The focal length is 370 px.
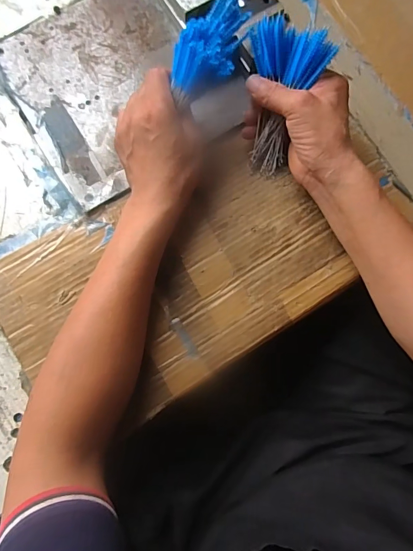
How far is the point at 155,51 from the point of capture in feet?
1.39

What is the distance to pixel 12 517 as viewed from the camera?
0.26m

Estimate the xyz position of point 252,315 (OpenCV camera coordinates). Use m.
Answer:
(0.048, 0.042, 0.388)

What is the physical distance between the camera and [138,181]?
1.175 ft

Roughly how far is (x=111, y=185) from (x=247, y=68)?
0.656 feet

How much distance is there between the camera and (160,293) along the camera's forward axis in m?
0.39

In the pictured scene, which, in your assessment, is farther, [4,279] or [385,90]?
[385,90]

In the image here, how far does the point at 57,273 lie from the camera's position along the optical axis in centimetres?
38.7

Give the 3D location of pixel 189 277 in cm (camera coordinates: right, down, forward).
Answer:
(-1.8, 0.2, 38.9)

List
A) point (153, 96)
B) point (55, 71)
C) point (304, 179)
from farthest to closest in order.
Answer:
point (55, 71) → point (304, 179) → point (153, 96)

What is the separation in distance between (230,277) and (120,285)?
0.398 ft

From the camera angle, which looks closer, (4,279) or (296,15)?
(4,279)

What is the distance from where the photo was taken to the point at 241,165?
0.41 m

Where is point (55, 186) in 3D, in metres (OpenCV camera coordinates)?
(-0.166, -0.097, 0.402)

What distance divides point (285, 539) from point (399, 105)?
0.45m

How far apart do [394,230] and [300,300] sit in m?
0.11

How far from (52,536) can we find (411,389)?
42.3 cm

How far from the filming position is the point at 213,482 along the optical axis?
456mm

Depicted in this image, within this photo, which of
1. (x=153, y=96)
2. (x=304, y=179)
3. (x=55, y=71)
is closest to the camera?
(x=153, y=96)

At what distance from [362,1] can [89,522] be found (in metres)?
0.61

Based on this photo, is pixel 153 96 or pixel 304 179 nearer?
pixel 153 96

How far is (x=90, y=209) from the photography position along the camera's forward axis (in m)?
0.39

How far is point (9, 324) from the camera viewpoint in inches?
14.79
